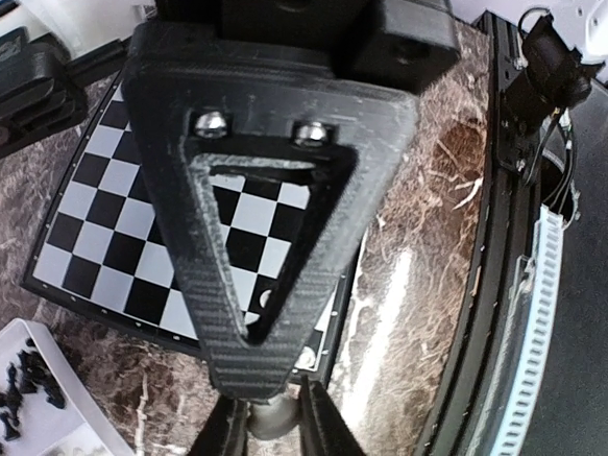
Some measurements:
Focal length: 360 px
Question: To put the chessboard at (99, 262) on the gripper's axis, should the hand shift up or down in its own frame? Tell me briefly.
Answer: Go down.

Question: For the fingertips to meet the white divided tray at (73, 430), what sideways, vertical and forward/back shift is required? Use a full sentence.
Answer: That's 17.0 cm to the left, 18.7 cm down and 7.5 cm forward.

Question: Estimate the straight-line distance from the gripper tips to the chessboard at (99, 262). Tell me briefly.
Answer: About 23.4 cm from the chessboard.

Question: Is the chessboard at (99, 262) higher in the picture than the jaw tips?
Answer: Yes.

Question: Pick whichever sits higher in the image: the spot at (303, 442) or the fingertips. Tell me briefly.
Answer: The fingertips are higher in the image.

